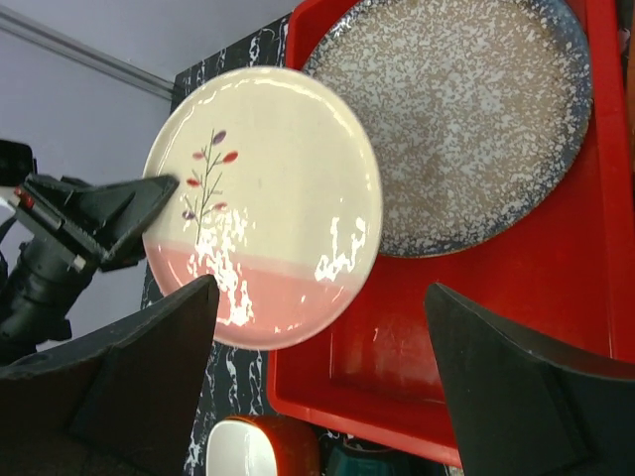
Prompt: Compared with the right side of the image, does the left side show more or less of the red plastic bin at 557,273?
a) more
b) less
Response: b) less

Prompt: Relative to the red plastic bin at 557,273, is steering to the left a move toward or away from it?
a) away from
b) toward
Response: a) away from

